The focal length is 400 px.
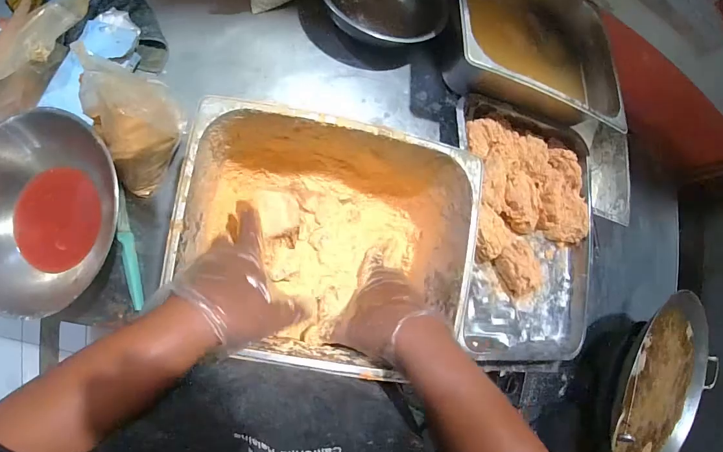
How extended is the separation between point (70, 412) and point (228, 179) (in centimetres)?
35.3

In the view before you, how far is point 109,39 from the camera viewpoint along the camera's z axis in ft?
1.407

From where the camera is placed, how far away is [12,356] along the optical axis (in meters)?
1.003

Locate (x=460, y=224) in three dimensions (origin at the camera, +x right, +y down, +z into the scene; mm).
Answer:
(117, -4, 461)

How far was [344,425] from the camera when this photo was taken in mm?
272

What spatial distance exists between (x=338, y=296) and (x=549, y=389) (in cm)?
63.9

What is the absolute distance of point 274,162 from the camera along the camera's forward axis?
1.712 ft

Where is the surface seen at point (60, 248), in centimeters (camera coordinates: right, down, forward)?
(-40.1, 1.8, 42.3)

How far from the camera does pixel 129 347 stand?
0.251 m

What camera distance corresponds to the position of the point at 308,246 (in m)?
0.476

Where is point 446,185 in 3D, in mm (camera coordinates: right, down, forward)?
(105, -51, 479)

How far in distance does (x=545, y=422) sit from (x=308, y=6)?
978 millimetres

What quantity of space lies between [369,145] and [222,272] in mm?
215

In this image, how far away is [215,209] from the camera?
474 millimetres

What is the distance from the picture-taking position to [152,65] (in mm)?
496

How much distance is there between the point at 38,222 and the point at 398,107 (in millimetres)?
556

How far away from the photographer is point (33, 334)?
1037 mm
